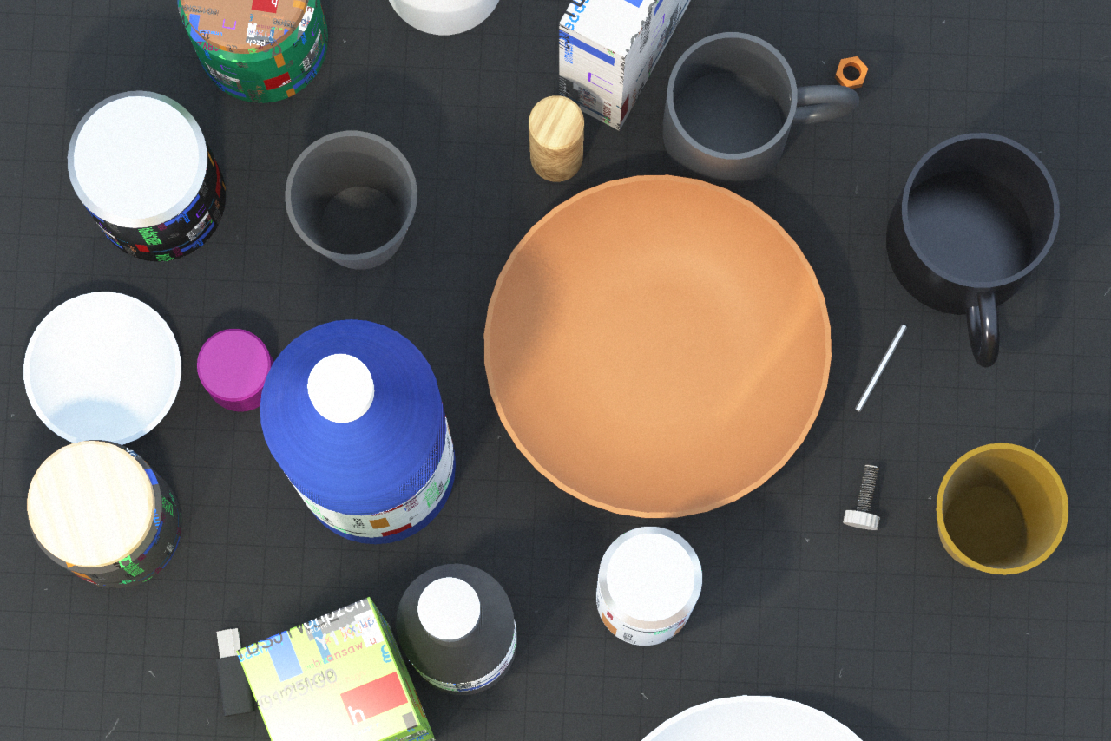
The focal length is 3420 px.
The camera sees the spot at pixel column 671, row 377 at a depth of 1.89 m.
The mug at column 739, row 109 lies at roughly 1.92 m from the camera.
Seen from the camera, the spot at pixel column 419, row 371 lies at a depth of 1.65 m.
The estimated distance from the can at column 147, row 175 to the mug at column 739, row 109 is 0.34 m.
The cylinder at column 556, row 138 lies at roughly 1.83 m from the camera.
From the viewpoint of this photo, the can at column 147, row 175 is 1.80 m away.
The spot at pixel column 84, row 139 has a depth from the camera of 1.81 m.
